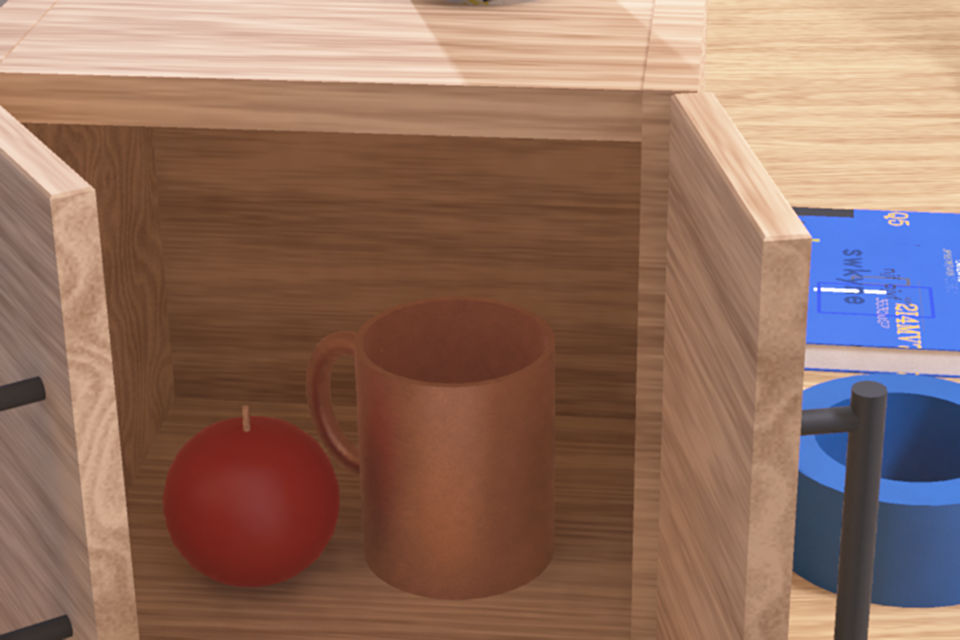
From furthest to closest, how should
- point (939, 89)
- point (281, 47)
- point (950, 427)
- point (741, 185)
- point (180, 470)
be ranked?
point (939, 89)
point (950, 427)
point (180, 470)
point (281, 47)
point (741, 185)

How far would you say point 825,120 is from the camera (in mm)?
1357

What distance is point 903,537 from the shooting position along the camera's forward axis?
33.87 inches

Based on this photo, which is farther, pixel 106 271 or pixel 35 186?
pixel 106 271

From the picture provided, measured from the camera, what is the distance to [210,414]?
989mm

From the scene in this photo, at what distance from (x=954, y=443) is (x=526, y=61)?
0.305 meters

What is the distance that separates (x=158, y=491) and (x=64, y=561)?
0.681ft

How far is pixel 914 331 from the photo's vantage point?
3.478 feet

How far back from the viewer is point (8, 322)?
2.332ft

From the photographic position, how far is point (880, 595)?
874 millimetres

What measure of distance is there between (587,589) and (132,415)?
214mm

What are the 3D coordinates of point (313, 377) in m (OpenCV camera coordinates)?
(-0.068, 0.023, 0.892)

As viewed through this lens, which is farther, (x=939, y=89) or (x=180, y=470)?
(x=939, y=89)

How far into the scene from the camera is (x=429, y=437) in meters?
0.820

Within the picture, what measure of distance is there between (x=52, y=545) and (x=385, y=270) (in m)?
0.271

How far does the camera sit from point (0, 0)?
421.7 cm

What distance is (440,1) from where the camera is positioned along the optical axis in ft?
2.618

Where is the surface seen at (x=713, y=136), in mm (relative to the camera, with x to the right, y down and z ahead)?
(72, -57, 675)

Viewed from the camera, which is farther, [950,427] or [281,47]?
[950,427]

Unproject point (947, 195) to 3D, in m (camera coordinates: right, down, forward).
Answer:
(0.267, -0.071, 1.249)

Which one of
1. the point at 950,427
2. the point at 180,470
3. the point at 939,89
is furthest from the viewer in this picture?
the point at 939,89

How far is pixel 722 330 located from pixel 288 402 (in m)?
0.373

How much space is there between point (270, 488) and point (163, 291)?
0.582 ft
